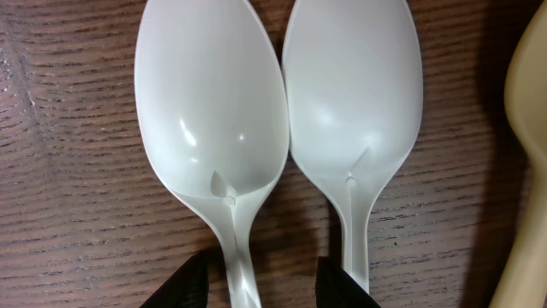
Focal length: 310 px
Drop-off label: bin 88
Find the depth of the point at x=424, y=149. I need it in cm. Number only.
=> 9.2
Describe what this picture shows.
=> Two white plastic spoons lie side by side on a dark wood-grain surface, with part of a cream-colored object at the right edge and dark gripper tips at the bottom.
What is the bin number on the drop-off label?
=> 88
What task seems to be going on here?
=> Picking up a spoon
